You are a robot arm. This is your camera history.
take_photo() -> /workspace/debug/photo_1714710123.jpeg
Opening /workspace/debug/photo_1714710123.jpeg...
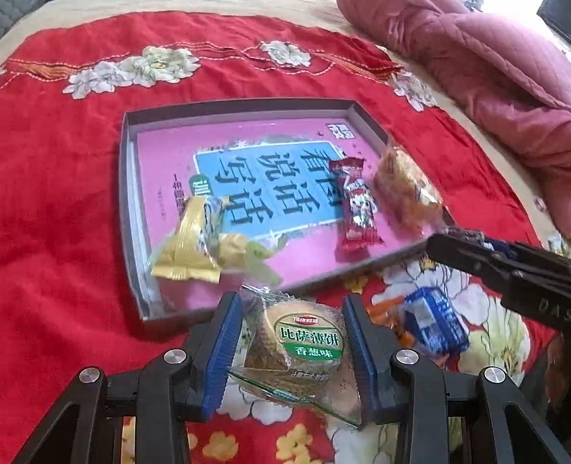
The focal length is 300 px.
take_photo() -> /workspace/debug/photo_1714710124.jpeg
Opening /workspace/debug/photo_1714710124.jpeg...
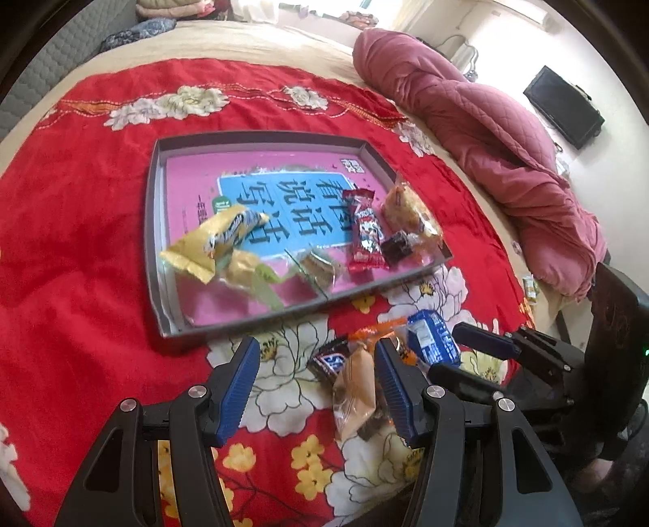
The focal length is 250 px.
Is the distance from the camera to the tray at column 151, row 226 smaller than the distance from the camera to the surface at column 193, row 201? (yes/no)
yes
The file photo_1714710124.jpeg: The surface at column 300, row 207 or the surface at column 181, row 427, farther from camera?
surface at column 300, row 207
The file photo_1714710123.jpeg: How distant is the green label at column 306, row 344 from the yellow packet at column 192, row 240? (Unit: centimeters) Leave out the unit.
10.1
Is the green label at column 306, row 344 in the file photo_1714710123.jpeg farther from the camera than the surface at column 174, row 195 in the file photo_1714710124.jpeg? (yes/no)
no
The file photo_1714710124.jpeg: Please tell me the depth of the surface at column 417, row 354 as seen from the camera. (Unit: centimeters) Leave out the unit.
20.8
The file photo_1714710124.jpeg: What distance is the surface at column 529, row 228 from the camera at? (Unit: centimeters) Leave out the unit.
48.8
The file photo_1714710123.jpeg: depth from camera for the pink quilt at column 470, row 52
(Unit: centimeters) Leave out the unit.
54.2
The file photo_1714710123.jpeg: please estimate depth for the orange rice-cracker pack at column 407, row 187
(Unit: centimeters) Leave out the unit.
27.8
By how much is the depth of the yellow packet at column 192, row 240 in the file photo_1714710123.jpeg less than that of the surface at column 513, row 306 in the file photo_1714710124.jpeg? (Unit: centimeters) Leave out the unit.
15.6
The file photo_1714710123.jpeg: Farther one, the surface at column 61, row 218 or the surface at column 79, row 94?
surface at column 79, row 94
